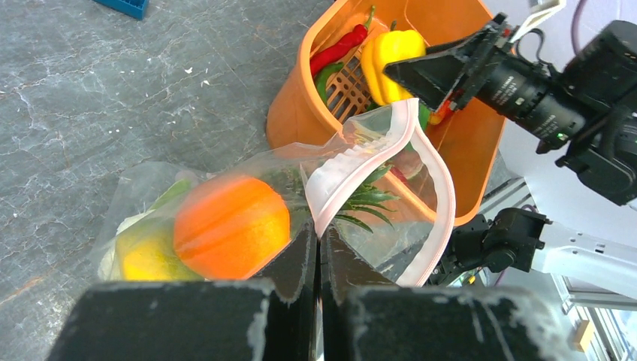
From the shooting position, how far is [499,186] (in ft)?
2.311

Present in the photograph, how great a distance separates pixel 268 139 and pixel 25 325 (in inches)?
12.22

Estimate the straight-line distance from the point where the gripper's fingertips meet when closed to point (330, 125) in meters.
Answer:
0.166

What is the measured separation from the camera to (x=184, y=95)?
40.7 cm

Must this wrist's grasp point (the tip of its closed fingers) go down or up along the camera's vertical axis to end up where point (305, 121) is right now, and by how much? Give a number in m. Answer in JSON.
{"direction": "up", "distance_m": 0.081}

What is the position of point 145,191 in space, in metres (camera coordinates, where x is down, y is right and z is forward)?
(0.011, -0.200, 0.362)

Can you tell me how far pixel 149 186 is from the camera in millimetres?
365

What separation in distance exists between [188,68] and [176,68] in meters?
0.016

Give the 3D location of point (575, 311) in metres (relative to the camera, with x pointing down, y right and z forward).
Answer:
(0.296, 0.573, 0.732)

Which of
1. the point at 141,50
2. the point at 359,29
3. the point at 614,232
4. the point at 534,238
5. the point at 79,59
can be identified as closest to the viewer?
the point at 79,59

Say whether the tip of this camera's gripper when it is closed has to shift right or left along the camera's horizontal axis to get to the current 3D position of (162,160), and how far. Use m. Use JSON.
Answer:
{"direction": "left", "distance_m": 0.186}

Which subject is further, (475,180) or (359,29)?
(359,29)

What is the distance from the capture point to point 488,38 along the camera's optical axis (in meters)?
0.300

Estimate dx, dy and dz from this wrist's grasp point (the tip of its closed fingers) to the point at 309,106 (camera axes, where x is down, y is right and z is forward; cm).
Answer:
(-8.8, -1.1, 15.2)

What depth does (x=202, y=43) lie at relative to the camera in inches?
17.15

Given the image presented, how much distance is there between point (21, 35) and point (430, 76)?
0.435m

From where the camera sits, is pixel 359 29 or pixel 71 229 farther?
pixel 359 29

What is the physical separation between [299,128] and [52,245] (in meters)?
0.269

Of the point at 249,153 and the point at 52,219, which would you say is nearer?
the point at 52,219

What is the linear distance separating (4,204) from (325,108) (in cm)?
31.3

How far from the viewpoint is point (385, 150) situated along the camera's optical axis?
0.524ft

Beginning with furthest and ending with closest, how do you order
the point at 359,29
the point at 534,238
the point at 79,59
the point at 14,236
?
the point at 359,29 → the point at 534,238 → the point at 79,59 → the point at 14,236

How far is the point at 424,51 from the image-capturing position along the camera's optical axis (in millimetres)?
394

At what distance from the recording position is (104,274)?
1.069ft

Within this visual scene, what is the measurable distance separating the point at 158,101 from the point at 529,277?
756 mm

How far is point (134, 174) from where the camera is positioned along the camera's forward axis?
36.0 centimetres

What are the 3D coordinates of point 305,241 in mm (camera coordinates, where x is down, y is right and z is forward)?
(20, -6, 110)
